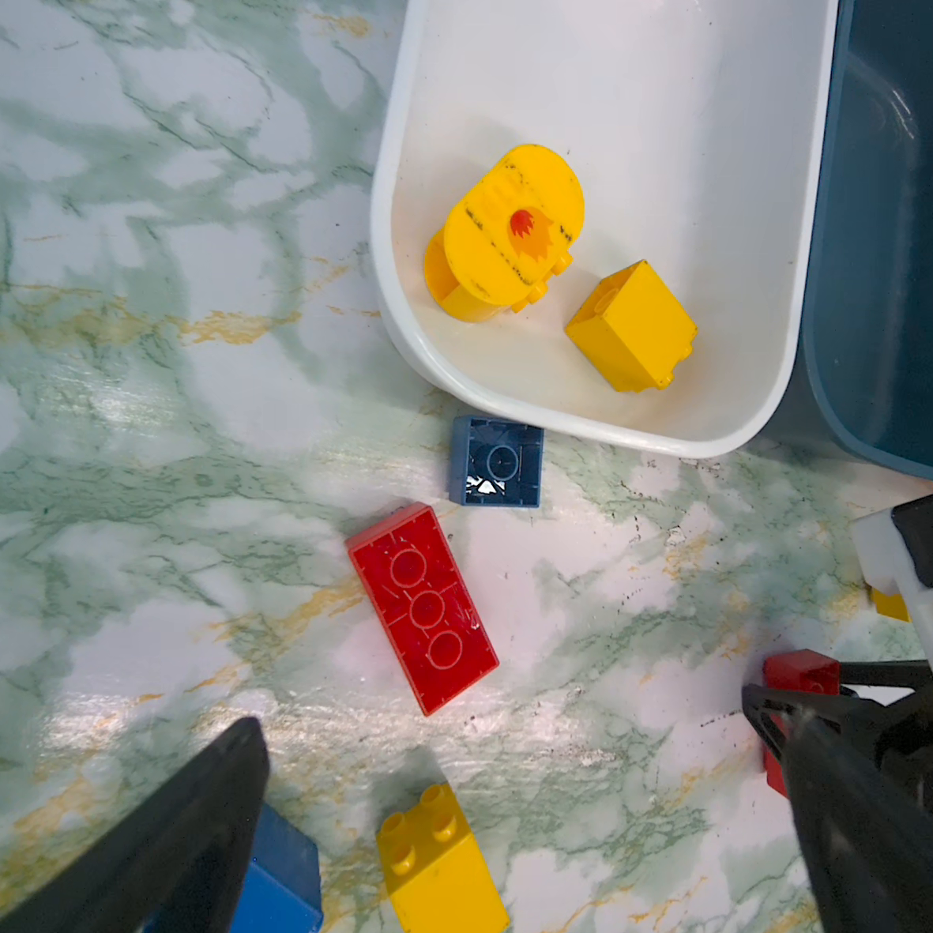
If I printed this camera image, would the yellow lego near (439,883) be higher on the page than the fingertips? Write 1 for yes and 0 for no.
0
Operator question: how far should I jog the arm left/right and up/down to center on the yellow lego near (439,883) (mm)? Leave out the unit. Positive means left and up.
(+27, -122)
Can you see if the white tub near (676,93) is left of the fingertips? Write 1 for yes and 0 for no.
0
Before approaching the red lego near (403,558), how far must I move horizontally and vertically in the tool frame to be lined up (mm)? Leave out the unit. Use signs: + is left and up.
(+41, -34)
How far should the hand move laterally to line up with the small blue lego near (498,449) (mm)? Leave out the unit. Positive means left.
+7
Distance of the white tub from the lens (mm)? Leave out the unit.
262
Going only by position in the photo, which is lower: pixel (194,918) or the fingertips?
pixel (194,918)
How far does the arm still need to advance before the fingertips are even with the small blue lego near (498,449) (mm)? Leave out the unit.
126
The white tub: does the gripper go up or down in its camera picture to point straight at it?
up
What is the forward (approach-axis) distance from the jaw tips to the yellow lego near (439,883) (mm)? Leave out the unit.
39
